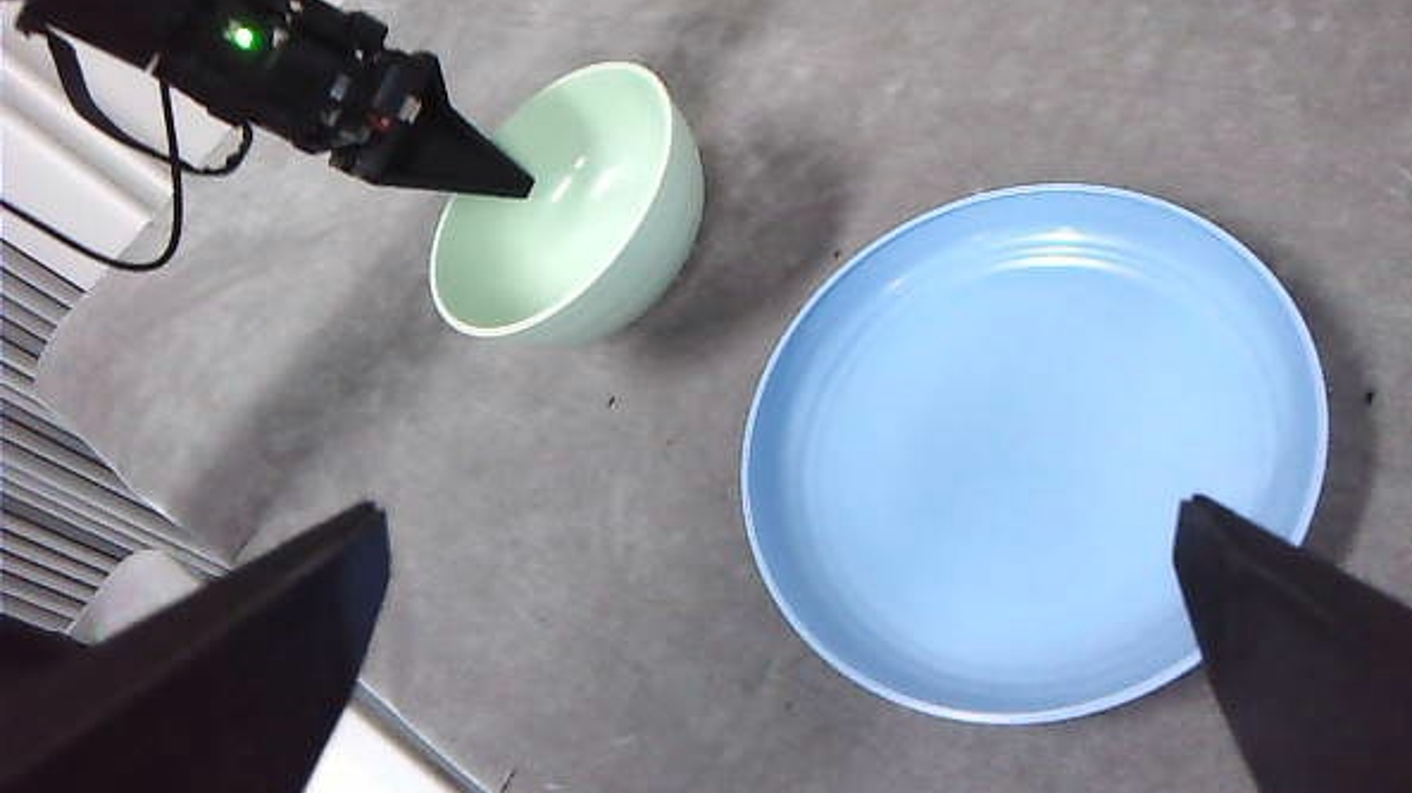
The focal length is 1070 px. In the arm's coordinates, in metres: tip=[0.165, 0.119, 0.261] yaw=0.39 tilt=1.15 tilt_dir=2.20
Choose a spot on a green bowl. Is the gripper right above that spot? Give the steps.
Green bowl: at (563, 265)
Spot straight below the gripper: below the image
Error right in the image ≈ -0.222 m
Error up in the image ≈ 0.289 m
Image right, in the arm's axes = (cos(yaw), sin(yaw)) = (cos(0.39), sin(0.39)) = (0.925, 0.380)
Image up, in the arm's axes = (-sin(yaw), cos(yaw)) = (-0.380, 0.925)
Move = error right × image right + error up × image up = -0.222 × (0.925, 0.380) + 0.289 × (-0.380, 0.925) = (-0.315, 0.183) m
Target = tip + move = (0.165, 0.119) + (-0.315, 0.183) = (-0.150, 0.302) m
Distance to move = √((-0.315)² + 0.183²) = 0.364 m
Lined up (within 0.02 m)? 0.364 ≥ 0.02, so no
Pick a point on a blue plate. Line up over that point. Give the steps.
Blue plate: at (991, 408)
Spot straight below the gripper: below the image
Error right in the image ≈ -0.030 m
Error up in the image ≈ 0.165 m
Image right, in the arm's axes = (cos(yaw), sin(yaw)) = (cos(0.39), sin(0.39)) = (0.925, 0.380)
Image up, in the arm's axes = (-sin(yaw), cos(yaw)) = (-0.380, 0.925)
Move = error right × image right + error up × image up = -0.030 × (0.925, 0.380) + 0.165 × (-0.380, 0.925) = (-0.090, 0.141) m
Target = tip + move = (0.165, 0.119) + (-0.090, 0.141) = (0.075, 0.260) m
Distance to move = √((-0.090)² + 0.141²) = 0.167 m
Lined up before moving (within 0.02 m)? 0.167 ≥ 0.02, so no
